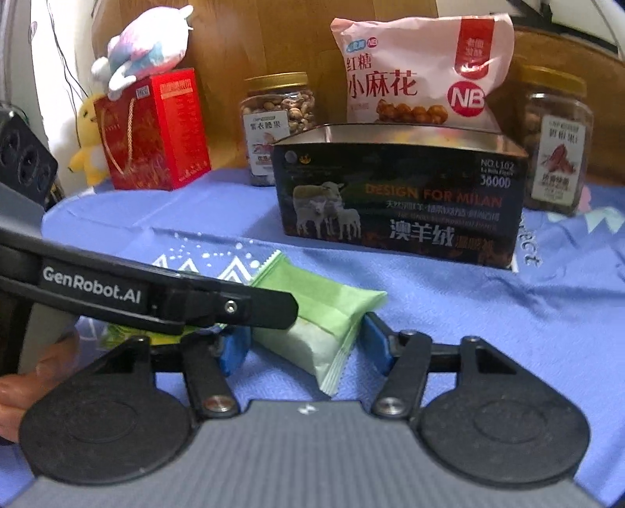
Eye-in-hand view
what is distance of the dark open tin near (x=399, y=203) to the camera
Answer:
The camera is 0.199 metres from the dark open tin near (x=399, y=203).
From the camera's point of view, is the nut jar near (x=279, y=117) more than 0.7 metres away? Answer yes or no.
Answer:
No.
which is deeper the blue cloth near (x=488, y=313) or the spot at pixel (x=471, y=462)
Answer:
That would be the blue cloth near (x=488, y=313).
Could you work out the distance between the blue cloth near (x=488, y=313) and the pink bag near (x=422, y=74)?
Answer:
It comes to 0.257 metres.
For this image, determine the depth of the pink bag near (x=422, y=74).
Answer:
It's 0.260 metres away.
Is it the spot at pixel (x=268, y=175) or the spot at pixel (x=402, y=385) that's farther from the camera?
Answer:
The spot at pixel (x=268, y=175) is the more distant one.
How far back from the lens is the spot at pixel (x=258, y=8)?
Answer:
Depth: 0.334 metres.
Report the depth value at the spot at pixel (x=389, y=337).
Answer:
0.100 metres or so.
